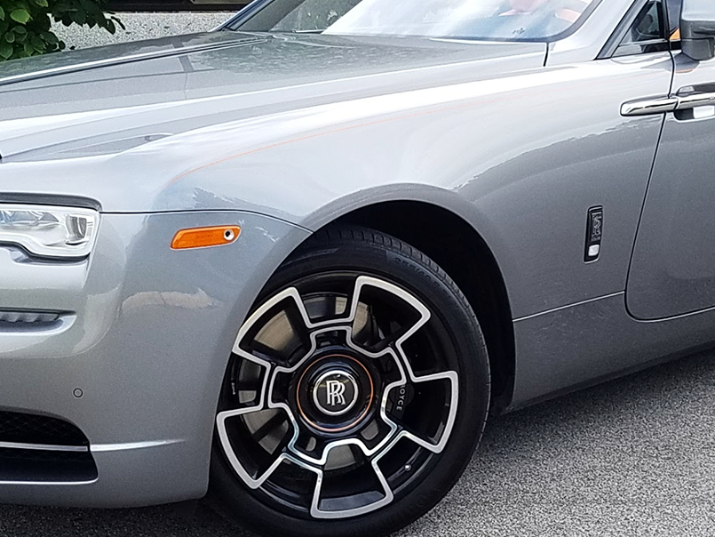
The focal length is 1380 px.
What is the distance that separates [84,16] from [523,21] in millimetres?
4512

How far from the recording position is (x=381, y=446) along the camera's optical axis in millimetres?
3128

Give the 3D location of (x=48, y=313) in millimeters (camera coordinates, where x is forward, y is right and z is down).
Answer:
(2678, -597, 87)

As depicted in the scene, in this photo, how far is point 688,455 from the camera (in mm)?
3671

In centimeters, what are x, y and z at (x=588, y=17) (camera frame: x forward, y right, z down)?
(363, 61, -66)

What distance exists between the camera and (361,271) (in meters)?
3.01

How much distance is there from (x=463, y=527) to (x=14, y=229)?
4.16 ft

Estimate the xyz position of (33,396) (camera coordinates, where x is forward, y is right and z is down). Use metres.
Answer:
(2.70, -0.63, 0.25)

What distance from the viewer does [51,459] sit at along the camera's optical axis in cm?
284

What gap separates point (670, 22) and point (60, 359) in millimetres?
2020

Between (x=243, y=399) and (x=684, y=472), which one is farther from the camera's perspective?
(x=684, y=472)

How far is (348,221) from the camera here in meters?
3.07

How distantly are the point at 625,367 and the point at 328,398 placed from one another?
1.01 meters

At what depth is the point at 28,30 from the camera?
7.53 metres

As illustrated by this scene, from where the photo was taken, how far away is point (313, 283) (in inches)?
117

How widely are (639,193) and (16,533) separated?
1.72m

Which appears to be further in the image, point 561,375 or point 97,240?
point 561,375

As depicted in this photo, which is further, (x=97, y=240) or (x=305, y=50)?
(x=305, y=50)

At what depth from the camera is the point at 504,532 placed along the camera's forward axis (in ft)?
10.6

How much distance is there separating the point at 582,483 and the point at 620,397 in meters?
0.68

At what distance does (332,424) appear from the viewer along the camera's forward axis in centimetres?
310
